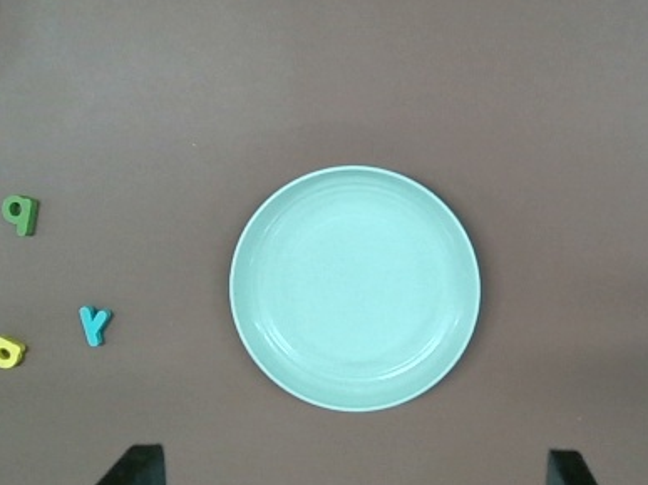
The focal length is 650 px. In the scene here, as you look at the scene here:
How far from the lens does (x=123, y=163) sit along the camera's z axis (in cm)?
55.7

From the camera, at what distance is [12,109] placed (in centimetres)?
56.5

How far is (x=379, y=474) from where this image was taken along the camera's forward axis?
0.562m

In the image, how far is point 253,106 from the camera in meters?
0.532

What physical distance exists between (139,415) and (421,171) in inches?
12.74

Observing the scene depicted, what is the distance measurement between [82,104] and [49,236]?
4.55 inches

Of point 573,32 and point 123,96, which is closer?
point 573,32

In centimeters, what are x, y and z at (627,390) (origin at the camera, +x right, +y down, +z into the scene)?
(25.3, 12.5, 51.7)

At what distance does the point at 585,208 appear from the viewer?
501mm

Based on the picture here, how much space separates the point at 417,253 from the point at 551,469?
38.7cm

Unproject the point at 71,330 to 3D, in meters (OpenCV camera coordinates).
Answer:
(-0.215, 0.075, 0.587)

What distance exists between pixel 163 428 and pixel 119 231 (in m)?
0.176

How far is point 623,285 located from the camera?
1.657ft

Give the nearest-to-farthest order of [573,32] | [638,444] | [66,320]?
[573,32] → [638,444] → [66,320]

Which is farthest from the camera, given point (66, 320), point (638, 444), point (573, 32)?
point (66, 320)

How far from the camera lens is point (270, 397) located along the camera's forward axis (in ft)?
1.863

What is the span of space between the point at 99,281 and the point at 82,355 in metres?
0.068

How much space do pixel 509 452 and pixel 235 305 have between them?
262 mm

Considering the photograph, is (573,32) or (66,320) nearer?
(573,32)

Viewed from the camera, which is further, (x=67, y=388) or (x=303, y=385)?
(x=67, y=388)

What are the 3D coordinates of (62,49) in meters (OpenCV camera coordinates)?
(-0.211, -0.158, 0.551)

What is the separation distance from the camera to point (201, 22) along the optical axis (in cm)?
52.9

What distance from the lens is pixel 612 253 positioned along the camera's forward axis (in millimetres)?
503
